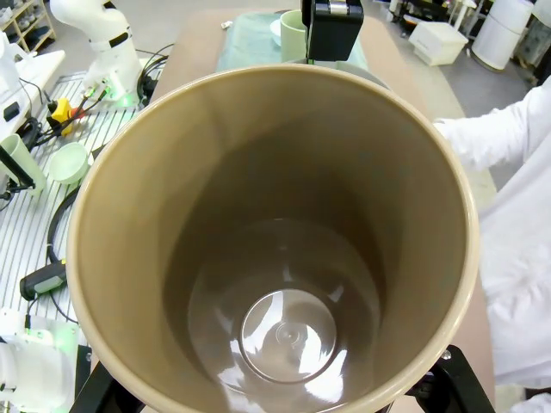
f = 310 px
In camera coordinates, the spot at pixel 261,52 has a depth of 0.6 m.
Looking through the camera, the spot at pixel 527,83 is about 2.4 m away.
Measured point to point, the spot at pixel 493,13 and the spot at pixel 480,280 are 2.9 m apart.
